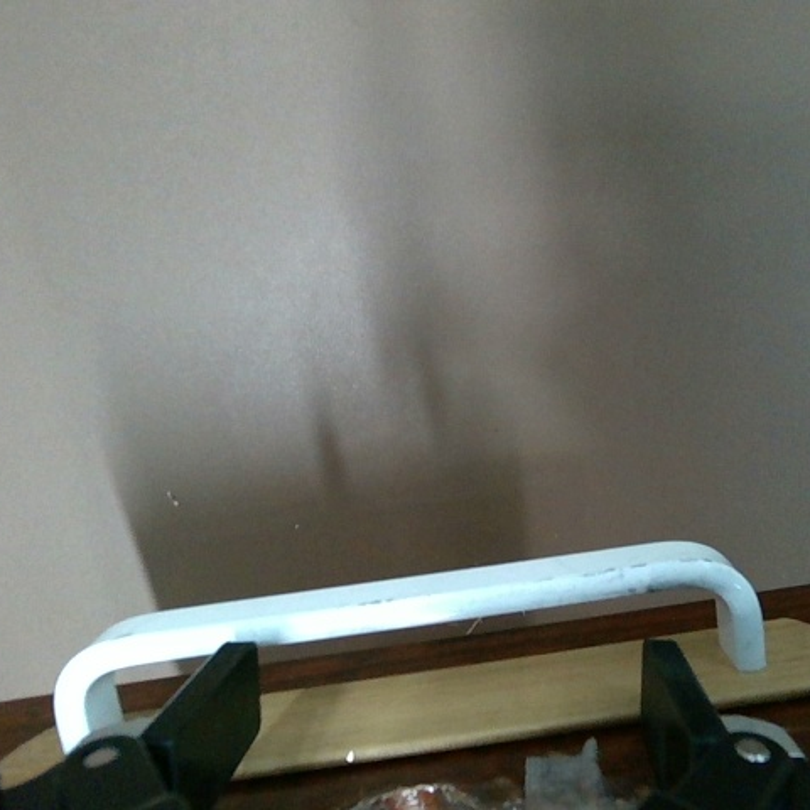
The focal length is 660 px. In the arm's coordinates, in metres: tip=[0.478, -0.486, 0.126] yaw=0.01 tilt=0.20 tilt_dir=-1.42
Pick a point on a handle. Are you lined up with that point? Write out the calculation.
Handle: pixel (422, 596)
Where the gripper would land: (461, 467)
Offset right in the picture ≈ -0.006 m
Offset up in the picture ≈ 0.022 m (measured parallel to the ground, though from here the point appears below the landing spot)
Picture right, in the arm's axes = (cos(yaw), sin(yaw)) = (cos(0.01), sin(0.01)) = (1.000, 0.010)
Picture up, in the arm's axes = (-sin(yaw), cos(yaw)) = (-0.010, 1.000)
Move = offset right × picture right + offset up × picture up = -0.006 × (1.000, 0.010) + 0.022 × (-0.010, 1.000) = (-0.006, 0.022) m
New position = tip + move = (0.478, -0.486) + (-0.006, 0.022) = (0.472, -0.464) m
Distance to move = √((-0.006)² + 0.022²) = 0.023 m
Lined up (within 0.02 m)? 0.023 ≥ 0.02, so no
